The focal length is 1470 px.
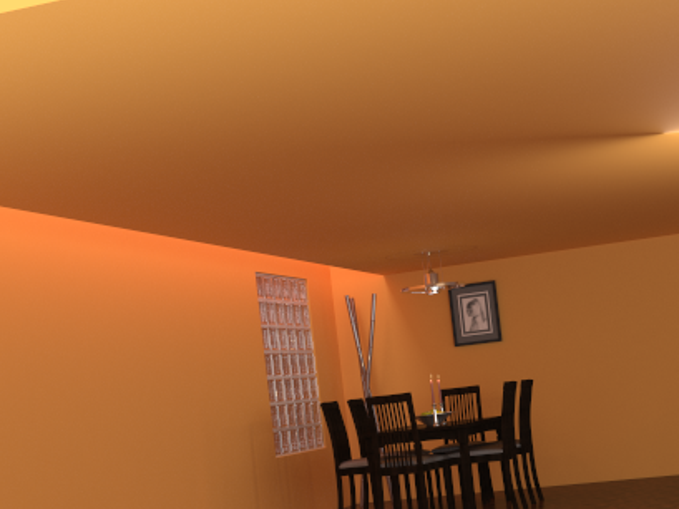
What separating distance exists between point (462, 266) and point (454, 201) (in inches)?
148

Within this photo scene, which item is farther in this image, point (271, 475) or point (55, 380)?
point (271, 475)

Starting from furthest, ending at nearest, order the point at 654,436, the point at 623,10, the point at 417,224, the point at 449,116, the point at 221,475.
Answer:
1. the point at 654,436
2. the point at 221,475
3. the point at 417,224
4. the point at 449,116
5. the point at 623,10

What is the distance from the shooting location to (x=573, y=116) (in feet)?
17.7

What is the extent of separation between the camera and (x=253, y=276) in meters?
9.75

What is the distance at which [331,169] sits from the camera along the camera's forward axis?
594 cm

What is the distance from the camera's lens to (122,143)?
4.88 meters

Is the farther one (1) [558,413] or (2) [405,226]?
(1) [558,413]

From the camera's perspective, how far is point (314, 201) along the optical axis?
22.2ft

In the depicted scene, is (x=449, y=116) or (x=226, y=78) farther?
(x=449, y=116)

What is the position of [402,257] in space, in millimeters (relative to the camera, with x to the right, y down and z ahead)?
(425, 26, 10007)

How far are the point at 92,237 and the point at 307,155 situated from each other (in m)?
2.35

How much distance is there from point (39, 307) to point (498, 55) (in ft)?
11.0

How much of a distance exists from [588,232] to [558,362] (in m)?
1.39

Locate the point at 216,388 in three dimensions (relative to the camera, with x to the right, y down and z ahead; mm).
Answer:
(-743, 813, 8854)

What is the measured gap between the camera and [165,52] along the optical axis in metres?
3.77

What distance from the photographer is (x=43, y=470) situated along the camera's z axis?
6.71 metres

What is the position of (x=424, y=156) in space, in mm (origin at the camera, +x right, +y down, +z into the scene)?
(333, -383, 5880)

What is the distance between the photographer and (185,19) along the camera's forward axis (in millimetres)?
3484

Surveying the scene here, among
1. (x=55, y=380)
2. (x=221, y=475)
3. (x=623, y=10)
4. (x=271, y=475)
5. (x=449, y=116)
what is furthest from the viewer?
(x=271, y=475)

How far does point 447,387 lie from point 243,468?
2.45m

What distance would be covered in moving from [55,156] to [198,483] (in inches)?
149

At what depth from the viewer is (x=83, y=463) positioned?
23.3ft
